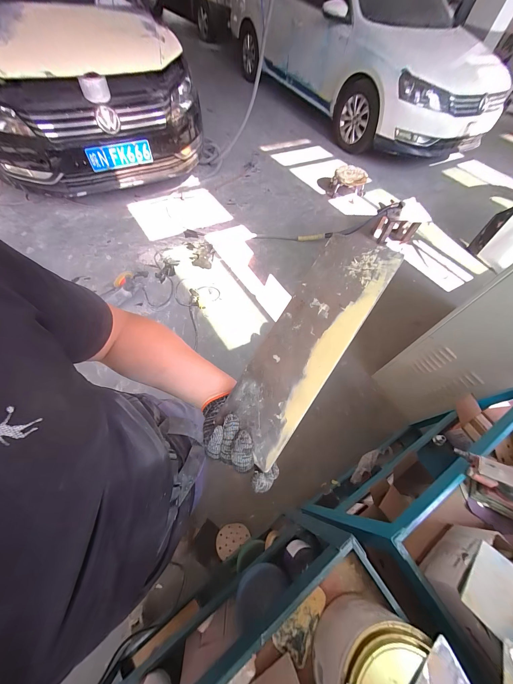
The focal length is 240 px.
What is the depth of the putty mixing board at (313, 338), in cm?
30.6
